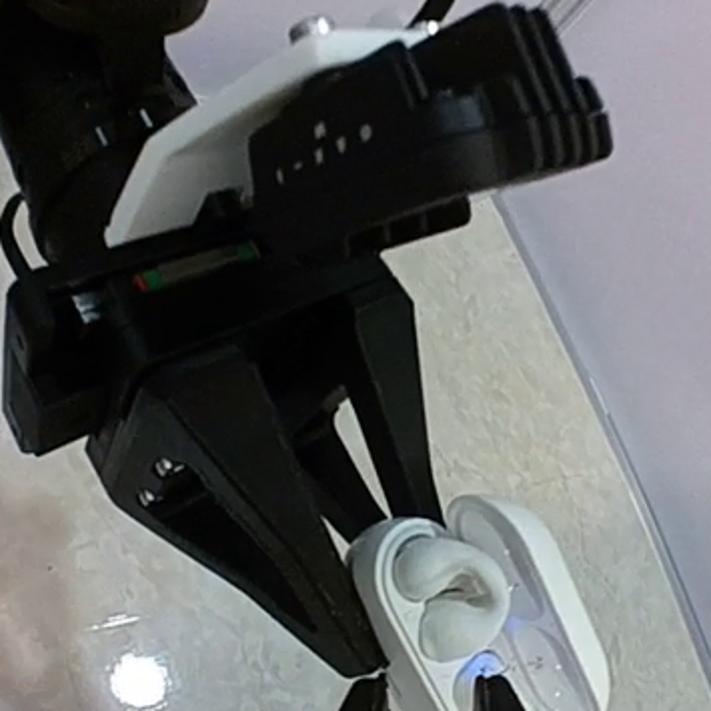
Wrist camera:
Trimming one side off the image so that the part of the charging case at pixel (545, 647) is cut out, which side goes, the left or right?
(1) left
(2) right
2
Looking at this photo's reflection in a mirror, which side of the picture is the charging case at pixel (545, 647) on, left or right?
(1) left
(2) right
1
